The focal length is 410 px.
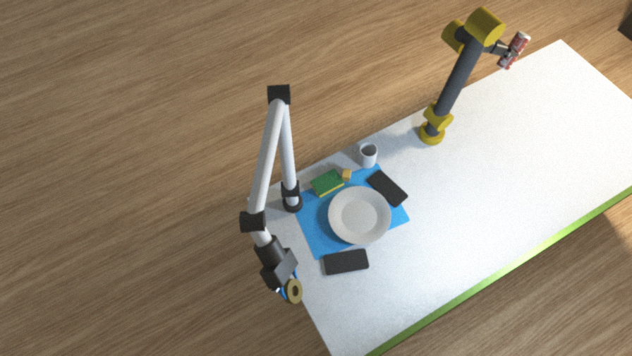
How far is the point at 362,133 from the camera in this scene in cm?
248.0

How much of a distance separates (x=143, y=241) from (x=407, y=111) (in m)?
1.69

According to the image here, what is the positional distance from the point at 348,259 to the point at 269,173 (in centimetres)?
51.0

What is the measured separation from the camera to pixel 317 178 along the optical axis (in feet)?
5.28

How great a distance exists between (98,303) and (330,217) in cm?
132.8

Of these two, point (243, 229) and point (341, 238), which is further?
point (341, 238)

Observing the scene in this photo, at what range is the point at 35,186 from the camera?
2362 mm

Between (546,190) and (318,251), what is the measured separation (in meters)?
0.91

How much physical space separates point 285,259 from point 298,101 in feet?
5.23

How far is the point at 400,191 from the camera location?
1.60 meters

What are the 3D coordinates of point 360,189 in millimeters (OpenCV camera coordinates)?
(172, 45, 1591)

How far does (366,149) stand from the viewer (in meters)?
1.65

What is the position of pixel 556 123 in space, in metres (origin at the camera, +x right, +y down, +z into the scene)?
(1.008, -0.226, 1.735)

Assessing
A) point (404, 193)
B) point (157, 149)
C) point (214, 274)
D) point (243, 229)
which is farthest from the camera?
point (157, 149)

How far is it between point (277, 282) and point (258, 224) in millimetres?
171

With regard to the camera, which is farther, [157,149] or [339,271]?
[157,149]

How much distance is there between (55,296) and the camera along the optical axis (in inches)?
81.55

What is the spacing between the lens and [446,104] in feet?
4.94

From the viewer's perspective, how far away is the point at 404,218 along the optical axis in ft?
5.10

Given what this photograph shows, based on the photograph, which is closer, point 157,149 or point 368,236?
point 368,236

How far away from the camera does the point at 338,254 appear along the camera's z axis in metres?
1.49

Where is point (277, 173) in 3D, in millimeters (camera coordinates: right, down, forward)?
(-219, -26, 2366)

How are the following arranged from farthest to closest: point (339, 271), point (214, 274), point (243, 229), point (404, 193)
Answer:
point (214, 274), point (404, 193), point (339, 271), point (243, 229)
